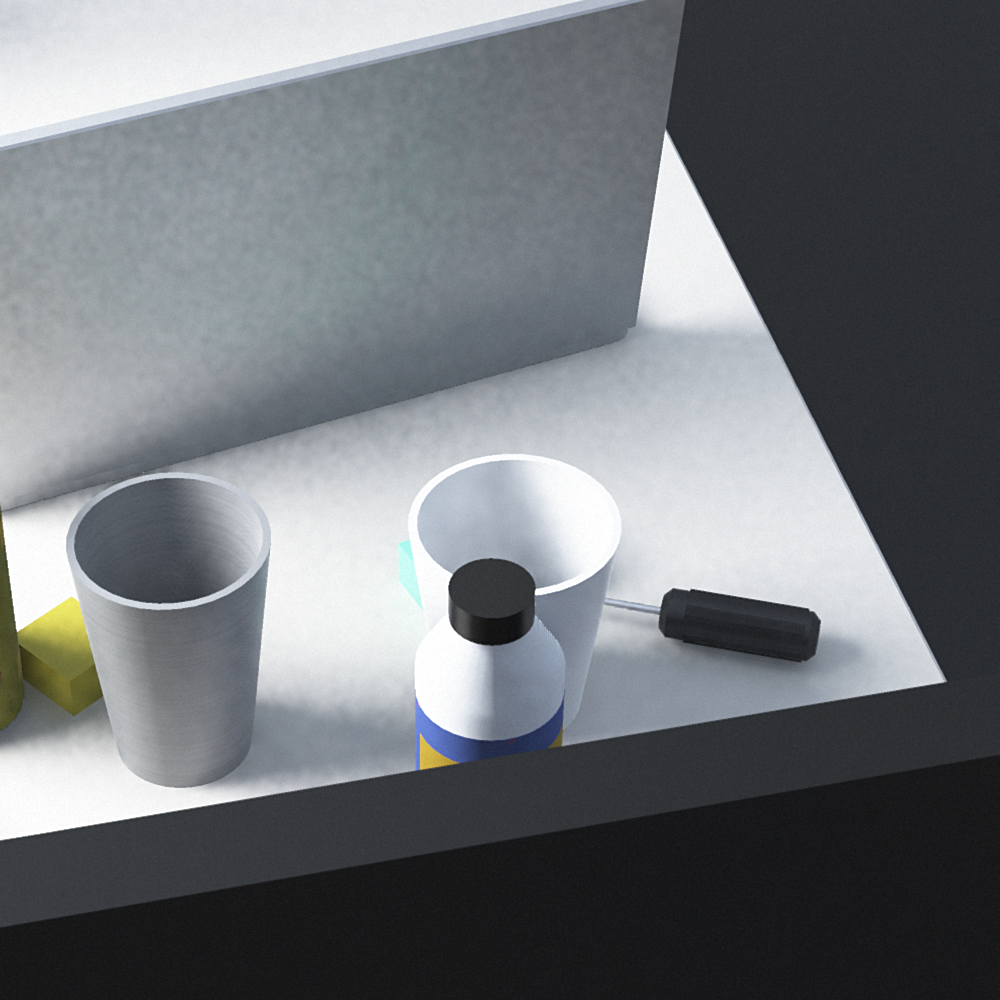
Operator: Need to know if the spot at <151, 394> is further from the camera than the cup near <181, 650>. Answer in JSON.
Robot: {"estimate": true}
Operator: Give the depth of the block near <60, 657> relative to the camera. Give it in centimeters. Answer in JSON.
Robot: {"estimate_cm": 109.8}
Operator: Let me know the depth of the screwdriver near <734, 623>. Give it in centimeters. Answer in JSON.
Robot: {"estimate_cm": 111.9}
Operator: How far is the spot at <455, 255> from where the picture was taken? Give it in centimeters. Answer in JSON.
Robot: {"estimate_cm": 119.0}
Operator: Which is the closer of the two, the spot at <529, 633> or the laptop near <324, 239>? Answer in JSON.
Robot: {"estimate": "spot at <529, 633>"}
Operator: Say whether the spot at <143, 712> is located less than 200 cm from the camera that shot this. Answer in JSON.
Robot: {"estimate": true}
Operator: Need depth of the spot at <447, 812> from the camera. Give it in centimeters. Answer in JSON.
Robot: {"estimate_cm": 51.6}
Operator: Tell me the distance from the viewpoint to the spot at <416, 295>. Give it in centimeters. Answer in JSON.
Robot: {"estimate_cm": 119.8}
